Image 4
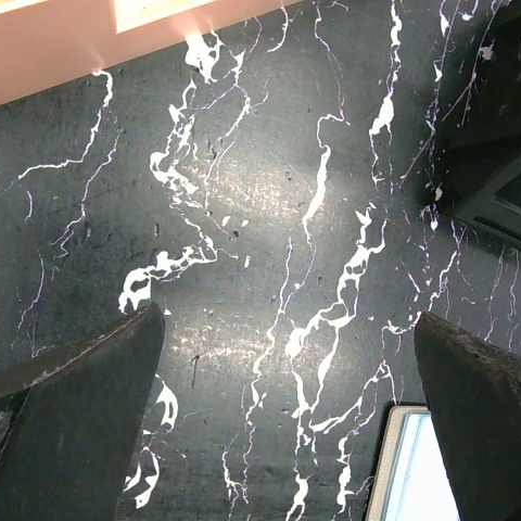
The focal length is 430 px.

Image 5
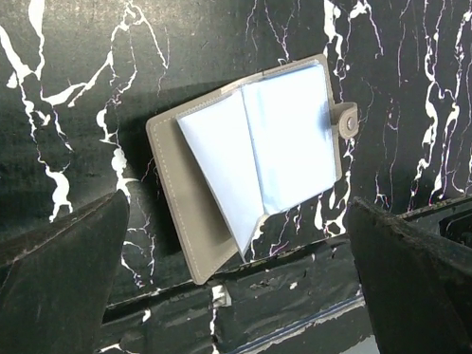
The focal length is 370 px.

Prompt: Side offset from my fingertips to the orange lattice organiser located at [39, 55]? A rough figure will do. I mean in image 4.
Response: 11 cm left.

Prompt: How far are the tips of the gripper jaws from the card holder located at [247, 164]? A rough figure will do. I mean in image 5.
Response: 10 cm.

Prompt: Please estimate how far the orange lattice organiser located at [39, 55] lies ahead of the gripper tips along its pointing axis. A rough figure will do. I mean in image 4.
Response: 10 cm.

